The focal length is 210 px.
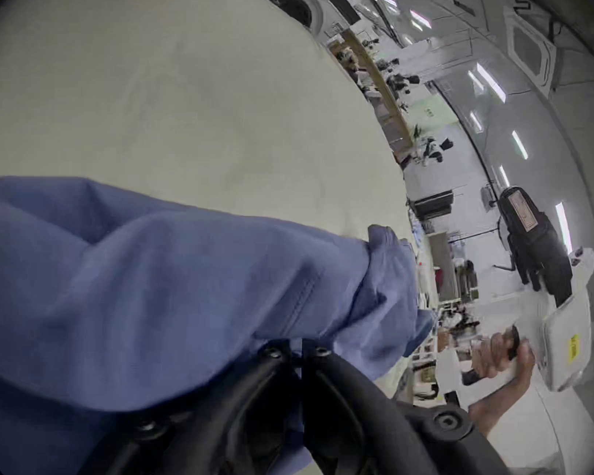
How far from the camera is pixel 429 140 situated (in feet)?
10.556

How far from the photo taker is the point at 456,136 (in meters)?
3.560

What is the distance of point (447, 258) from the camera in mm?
2930

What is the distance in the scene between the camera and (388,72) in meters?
3.622

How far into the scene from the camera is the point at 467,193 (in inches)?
216.27

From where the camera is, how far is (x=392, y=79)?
10.243 ft

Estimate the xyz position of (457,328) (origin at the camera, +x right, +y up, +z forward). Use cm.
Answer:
(472.6, -259.1, 455.3)

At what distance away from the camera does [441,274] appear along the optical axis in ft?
9.771

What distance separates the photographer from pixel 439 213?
597.0 cm

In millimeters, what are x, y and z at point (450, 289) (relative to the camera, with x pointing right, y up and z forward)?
(2669, -873, 2909)

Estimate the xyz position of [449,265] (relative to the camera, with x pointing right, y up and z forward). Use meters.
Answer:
(2.582, -0.442, 2.913)

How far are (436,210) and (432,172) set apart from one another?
2.514 m

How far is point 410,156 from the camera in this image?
3.577 meters
